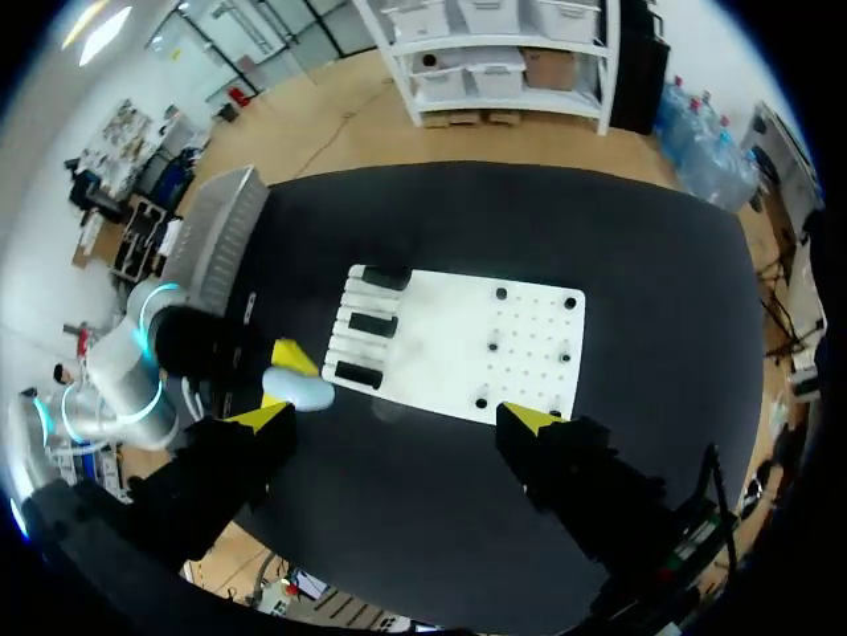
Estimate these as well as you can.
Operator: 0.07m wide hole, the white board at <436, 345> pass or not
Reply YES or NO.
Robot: NO.
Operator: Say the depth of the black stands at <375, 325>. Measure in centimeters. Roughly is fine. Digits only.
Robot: 32
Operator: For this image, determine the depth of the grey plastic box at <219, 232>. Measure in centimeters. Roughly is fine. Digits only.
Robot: 41
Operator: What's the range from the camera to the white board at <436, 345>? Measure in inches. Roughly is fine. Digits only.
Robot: 12
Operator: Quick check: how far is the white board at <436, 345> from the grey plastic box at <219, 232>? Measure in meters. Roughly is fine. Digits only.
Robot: 0.42
